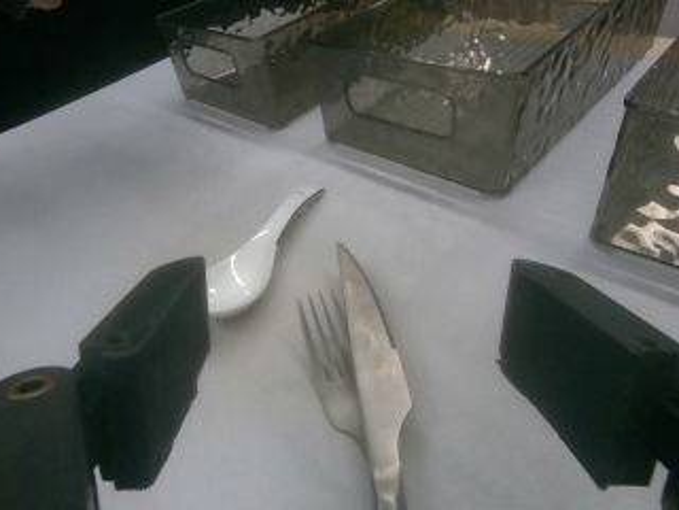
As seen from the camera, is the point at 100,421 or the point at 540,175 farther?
the point at 540,175

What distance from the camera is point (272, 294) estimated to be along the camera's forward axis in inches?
9.93

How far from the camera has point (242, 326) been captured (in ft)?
0.78

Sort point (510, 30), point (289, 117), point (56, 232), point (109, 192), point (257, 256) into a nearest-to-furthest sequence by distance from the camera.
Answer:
point (257, 256) → point (56, 232) → point (109, 192) → point (289, 117) → point (510, 30)

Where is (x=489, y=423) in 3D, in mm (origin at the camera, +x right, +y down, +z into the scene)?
(59, 67, 187)

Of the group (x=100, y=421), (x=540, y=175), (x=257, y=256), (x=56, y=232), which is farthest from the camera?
(x=56, y=232)

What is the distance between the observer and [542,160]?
0.31m

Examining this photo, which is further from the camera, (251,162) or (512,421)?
(251,162)

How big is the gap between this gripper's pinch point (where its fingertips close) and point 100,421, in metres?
0.06

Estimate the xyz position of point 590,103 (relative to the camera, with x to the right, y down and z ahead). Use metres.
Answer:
(0.178, -0.108, 0.337)

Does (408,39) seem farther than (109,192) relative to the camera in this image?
Yes

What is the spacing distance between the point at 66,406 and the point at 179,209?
0.28 m

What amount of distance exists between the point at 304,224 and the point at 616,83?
27.2cm

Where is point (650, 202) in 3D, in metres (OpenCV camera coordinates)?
(0.140, -0.024, 0.216)

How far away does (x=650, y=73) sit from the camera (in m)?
0.21

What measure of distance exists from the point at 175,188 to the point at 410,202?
178 mm

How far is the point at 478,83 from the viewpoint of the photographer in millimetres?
245

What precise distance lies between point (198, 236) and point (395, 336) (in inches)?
5.90

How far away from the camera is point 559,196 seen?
0.922ft

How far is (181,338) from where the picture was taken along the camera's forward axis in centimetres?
8.2

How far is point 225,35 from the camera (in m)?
0.35

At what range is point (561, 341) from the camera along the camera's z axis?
3.40 inches

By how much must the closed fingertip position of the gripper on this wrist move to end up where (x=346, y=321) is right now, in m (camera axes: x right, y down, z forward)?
(0.001, 0.024, 0.100)

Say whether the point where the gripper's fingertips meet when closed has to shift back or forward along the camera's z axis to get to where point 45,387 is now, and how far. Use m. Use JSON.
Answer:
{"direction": "back", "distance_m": 0.050}

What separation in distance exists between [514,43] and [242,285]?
367mm

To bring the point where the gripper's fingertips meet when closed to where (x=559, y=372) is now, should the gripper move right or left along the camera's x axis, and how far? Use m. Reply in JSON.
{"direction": "right", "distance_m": 0.038}

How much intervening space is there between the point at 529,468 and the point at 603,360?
0.12 metres
